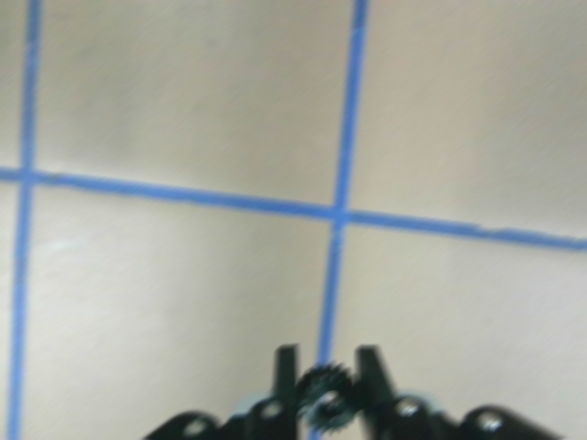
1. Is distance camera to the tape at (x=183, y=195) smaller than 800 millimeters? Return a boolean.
True
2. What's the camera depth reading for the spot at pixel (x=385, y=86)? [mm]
320 millimeters.
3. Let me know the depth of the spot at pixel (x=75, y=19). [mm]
315 millimeters.
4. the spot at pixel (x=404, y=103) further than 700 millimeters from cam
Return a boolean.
False
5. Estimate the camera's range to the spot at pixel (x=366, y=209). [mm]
328 millimeters.
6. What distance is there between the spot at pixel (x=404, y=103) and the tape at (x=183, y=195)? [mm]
182 millimeters.
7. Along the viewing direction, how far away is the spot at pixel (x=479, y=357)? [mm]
339 millimeters.
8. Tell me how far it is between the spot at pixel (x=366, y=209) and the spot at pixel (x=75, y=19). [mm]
260 millimeters.
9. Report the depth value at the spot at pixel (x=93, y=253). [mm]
330 millimeters.
